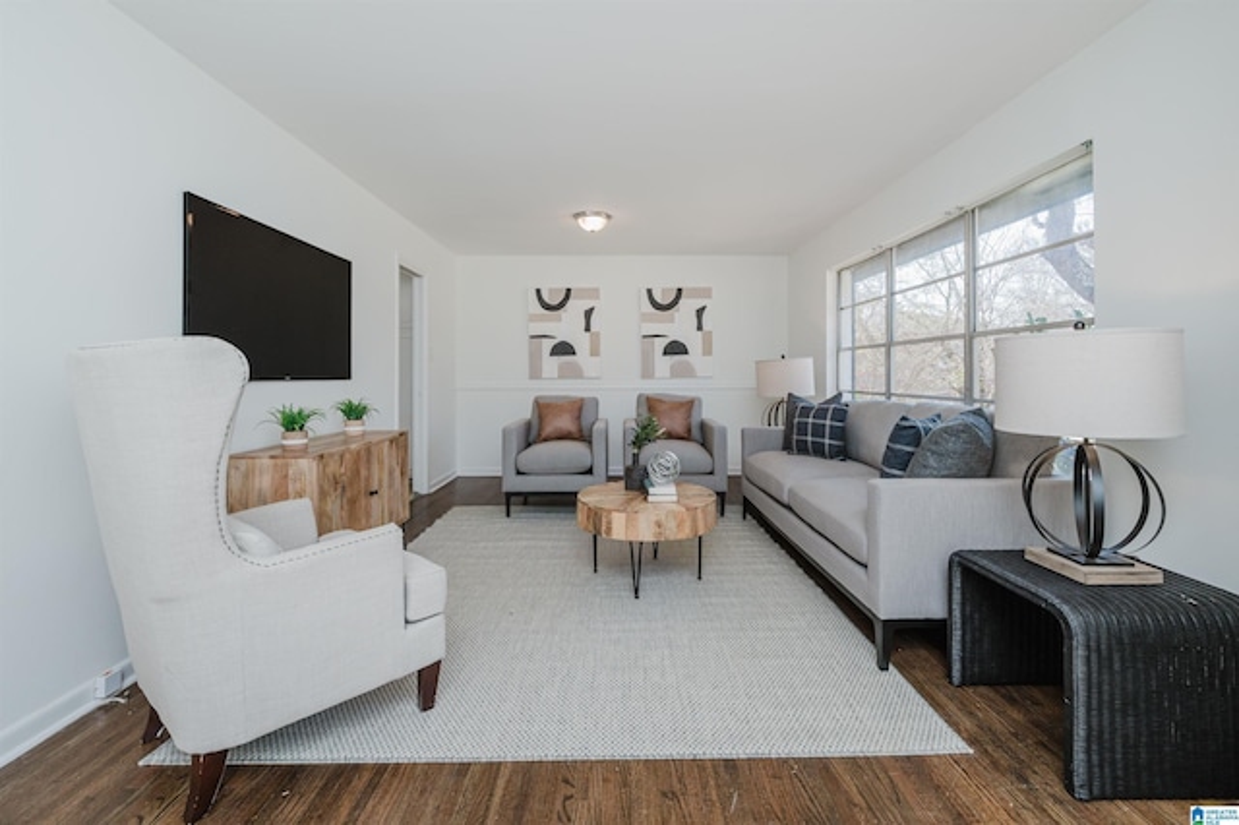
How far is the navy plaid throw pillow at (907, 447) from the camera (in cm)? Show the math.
Endpoints: (936, 413), (891, 477)
Actual size ≈ 36.1 cm
Size in pixels = √((936 − 891)² + (477 − 413)²) = 78 px
Focal length ≈ 550 px
Distance = focal length × actual size ÷ size in pixels = 550 × 36.1 ÷ 78 = 254.6 cm
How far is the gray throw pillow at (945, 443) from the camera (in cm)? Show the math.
Endpoints: (909, 462), (993, 461)
Actual size ≈ 33.4 cm
Size in pixels = √((993 − 909)² + (462 − 461)²) = 84 px
Distance = focal length × actual size ÷ size in pixels = 550 × 33.4 ÷ 84 = 218.7 cm
